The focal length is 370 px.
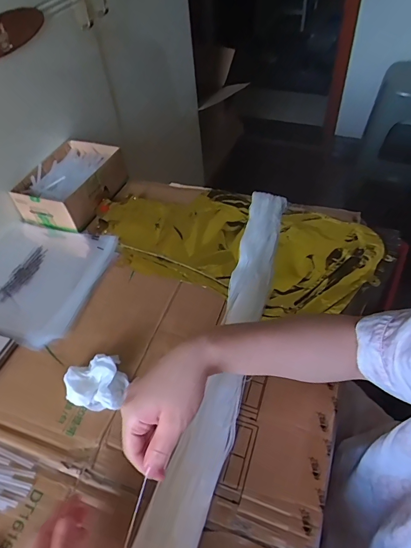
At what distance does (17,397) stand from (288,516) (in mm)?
347

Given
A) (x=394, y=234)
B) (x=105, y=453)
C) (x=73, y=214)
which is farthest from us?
(x=394, y=234)

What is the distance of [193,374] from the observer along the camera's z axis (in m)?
0.317

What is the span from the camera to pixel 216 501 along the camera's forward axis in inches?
15.16

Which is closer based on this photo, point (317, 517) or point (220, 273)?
point (317, 517)

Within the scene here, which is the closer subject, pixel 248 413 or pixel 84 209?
pixel 248 413

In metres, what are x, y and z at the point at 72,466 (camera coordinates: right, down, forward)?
(-0.147, 0.214, 0.412)

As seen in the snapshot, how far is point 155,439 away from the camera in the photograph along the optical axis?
0.992 ft

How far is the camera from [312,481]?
0.397m

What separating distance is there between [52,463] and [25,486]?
0.107ft

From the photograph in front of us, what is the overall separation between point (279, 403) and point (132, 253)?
0.338 meters

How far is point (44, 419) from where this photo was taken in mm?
451

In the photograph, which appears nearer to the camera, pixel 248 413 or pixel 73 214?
pixel 248 413

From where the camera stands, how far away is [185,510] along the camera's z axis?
38.1 centimetres

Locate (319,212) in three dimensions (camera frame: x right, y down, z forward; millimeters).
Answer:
(210, -112, 681)

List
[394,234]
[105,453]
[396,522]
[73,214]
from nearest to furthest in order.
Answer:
[396,522], [105,453], [73,214], [394,234]

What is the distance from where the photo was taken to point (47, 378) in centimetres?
48.6

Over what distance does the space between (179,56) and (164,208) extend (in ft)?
3.151

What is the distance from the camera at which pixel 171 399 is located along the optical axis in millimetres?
306

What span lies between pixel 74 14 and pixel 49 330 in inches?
24.18

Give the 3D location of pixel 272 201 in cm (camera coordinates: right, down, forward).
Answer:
(12.5, -13.4, 68.9)

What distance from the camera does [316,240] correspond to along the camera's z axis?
62.8 cm

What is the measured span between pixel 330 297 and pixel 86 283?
1.226 feet
